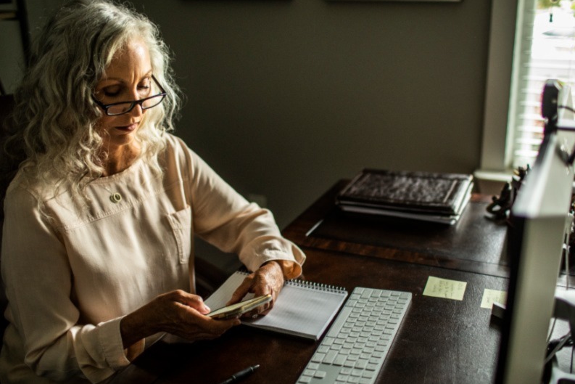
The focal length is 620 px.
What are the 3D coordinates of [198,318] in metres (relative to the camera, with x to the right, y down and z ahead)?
(-0.17, 0.24, 1.20)

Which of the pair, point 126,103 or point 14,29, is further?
point 14,29

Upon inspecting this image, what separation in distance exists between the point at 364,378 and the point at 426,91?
4.61ft

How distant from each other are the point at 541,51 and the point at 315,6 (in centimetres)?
81

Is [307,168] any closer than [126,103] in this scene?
No

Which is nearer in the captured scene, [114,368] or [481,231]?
[114,368]

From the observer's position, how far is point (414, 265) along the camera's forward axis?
4.95 feet

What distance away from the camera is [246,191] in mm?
2722

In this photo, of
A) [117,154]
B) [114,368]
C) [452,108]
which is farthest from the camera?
[452,108]

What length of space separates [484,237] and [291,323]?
2.15 ft

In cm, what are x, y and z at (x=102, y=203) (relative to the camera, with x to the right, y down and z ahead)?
(-42, 3, 142)

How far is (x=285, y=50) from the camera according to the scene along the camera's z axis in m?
2.44

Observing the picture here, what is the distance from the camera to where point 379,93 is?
2.33 metres

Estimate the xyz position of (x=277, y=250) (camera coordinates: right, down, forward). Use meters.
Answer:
(-0.02, 0.14, 1.49)

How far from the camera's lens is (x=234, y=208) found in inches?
66.2

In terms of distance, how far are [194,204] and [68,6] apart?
0.58 meters

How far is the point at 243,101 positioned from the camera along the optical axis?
2590mm

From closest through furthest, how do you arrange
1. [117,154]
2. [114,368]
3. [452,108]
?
[114,368] → [117,154] → [452,108]

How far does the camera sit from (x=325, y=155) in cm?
250

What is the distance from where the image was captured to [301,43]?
2.40 metres

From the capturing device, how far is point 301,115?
8.19 feet

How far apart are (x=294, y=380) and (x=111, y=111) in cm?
70

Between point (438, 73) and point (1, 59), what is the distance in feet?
5.51
